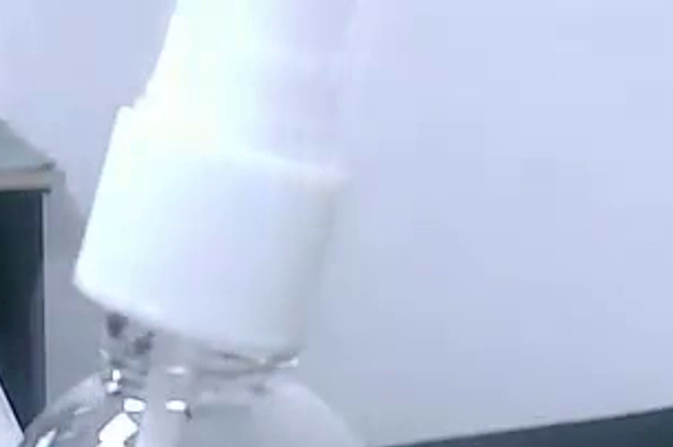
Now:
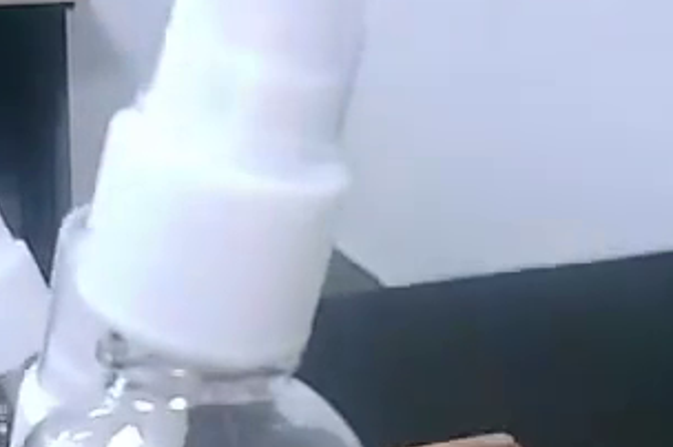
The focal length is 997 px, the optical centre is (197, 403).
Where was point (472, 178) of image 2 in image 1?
[414, 342]
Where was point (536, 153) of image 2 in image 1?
[468, 321]
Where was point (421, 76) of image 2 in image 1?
[364, 252]
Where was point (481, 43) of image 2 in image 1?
[414, 225]
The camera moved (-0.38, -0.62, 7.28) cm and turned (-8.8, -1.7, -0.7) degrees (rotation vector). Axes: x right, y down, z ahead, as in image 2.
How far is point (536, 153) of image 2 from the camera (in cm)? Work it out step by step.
In image 1: (468, 321)
Lens distortion: small
Without the rotation = (468, 321) rotated by (8.8, 1.7, 0.7) degrees = (509, 166)
Parallax in x = 509 - 536 = -27 px
Pixels from centre = 509 - 197 = 312 px
Depth = (focal length * move right - pixels from centre * move ahead) / parallax = (997 * (-0.38) - 312 * 7.28) / (-27) = (-378.86 - 2271.36) / (-27) = -2650.22 / (-27) = 98.2 cm
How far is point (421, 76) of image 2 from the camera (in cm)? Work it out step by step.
In image 1: (364, 252)
Lens distortion: small
Without the rotation = (364, 252) rotated by (8.8, 1.7, 0.7) degrees = (404, 91)
Parallax in x = 404 - 421 = -17 px
Pixels from centre = 404 - 197 = 207 px
Depth = (focal length * move right - pixels from centre * move ahead) / parallax = (997 * (-0.38) - 207 * 7.28) / (-17) = (-378.86 - 1506.96) / (-17) = -1885.82 / (-17) = 110.9 cm
